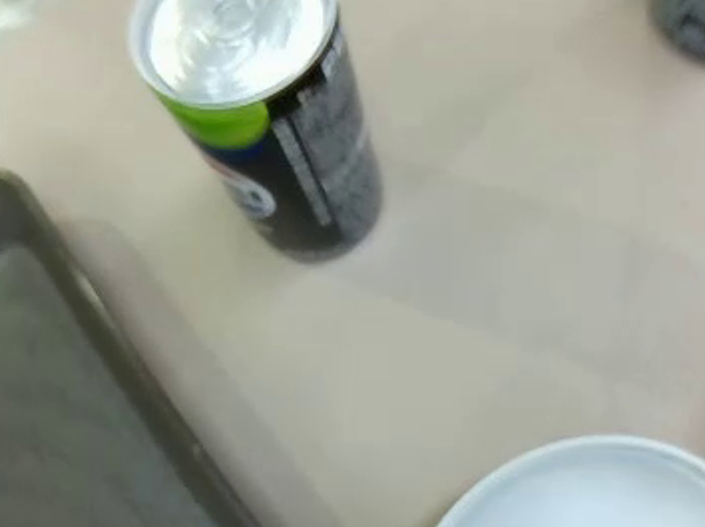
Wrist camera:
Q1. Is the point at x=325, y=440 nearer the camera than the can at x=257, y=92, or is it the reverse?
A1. can at x=257, y=92

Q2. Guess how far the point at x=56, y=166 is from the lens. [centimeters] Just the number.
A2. 27.9

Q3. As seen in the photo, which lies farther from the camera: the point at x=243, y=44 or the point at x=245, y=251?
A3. point at x=245, y=251

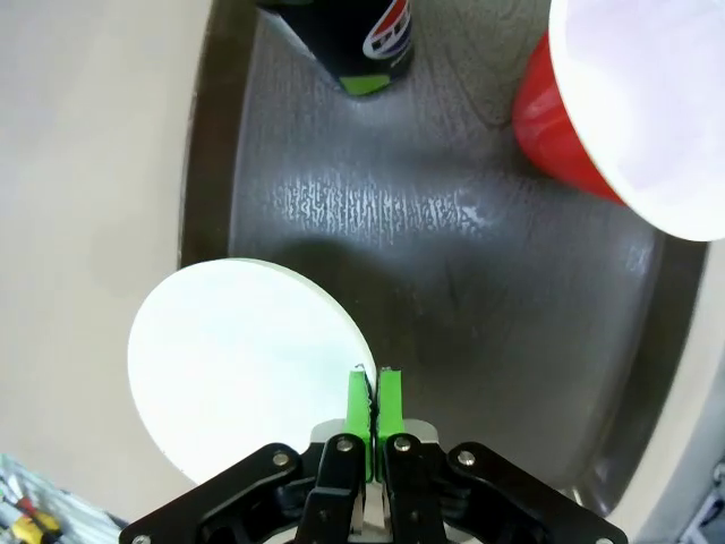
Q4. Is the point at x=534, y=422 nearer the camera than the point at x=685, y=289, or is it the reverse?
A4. point at x=685, y=289

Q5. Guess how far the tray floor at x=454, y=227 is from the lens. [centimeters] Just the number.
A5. 20.8

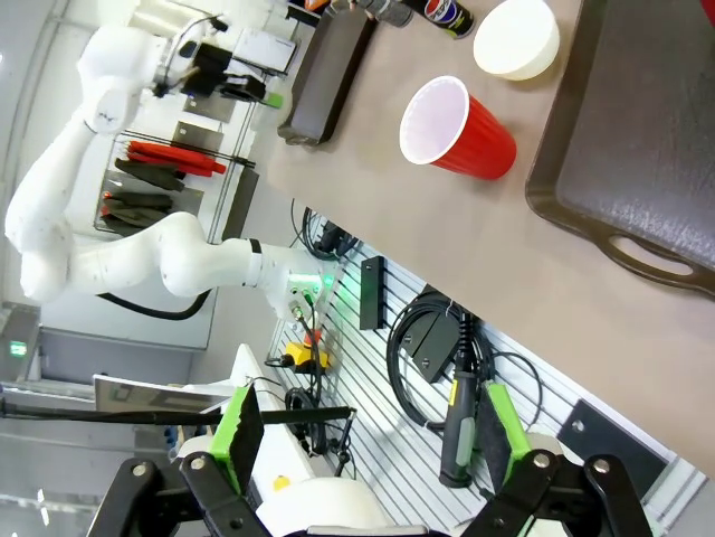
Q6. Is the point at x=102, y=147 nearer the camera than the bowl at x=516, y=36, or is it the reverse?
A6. bowl at x=516, y=36

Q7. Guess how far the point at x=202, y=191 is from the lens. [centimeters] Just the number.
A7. 380.9

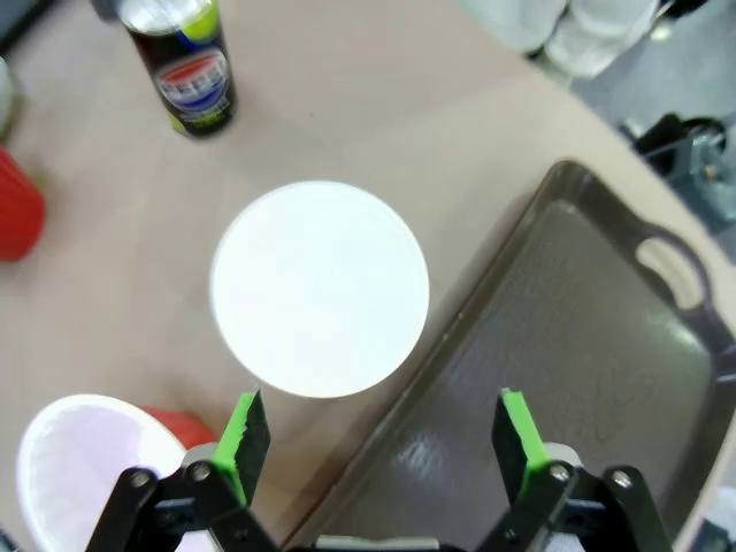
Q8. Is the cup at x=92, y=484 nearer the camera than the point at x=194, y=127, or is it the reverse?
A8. cup at x=92, y=484

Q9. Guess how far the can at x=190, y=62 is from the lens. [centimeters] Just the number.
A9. 18.5

